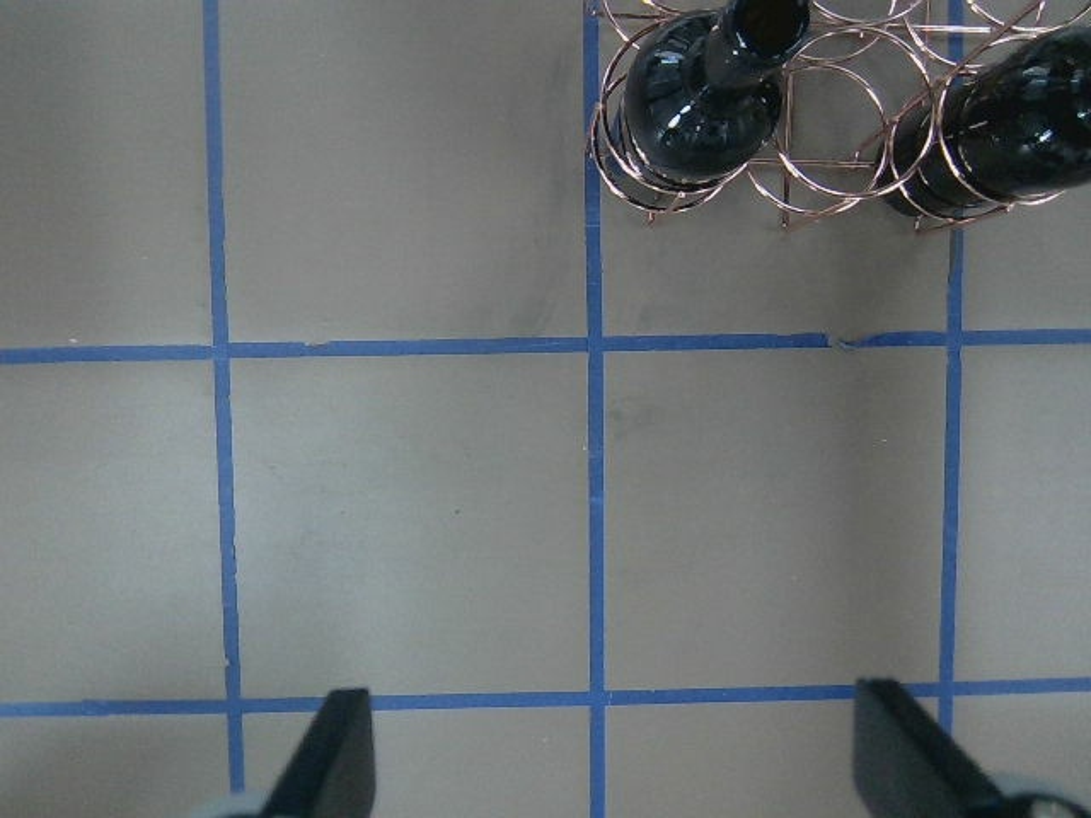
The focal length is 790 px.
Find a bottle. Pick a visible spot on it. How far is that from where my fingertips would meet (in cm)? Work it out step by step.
Where the fingertips would meet: pixel (609, 700), depth: about 16.0 cm
Bottle: pixel (1016, 120), depth: about 35.8 cm
Forward = object depth - fingertip depth = 35.8 - 16.0 = 19.8 cm
Right of the fingertips: about 20.0 cm
Down from the fingertips: about -19.0 cm
Distance = sqrt(forward^2 + right^2 + down^2) = sqrt(19.8^2 + 20.0^2 + (-19.0)^2) = 34.0 cm
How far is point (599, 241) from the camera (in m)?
0.513
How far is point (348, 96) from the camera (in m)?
0.504
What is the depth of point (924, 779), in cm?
11.8
